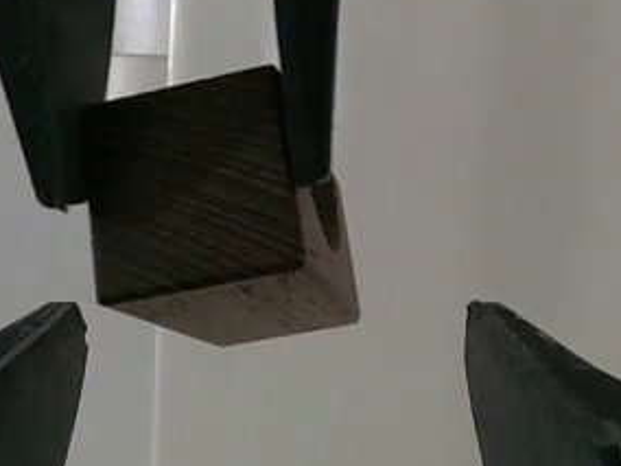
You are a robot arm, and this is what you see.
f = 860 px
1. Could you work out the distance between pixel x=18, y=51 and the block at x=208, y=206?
About 3.3 cm, straight-line.
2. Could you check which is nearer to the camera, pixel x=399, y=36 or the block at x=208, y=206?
The block at x=208, y=206 is closer to the camera.
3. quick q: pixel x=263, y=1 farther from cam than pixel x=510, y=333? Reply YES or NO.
YES
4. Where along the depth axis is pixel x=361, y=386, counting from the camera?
It's about 66.2 cm away.
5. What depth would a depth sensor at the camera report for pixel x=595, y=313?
Pixel x=595, y=313 sits about 61.8 cm away.
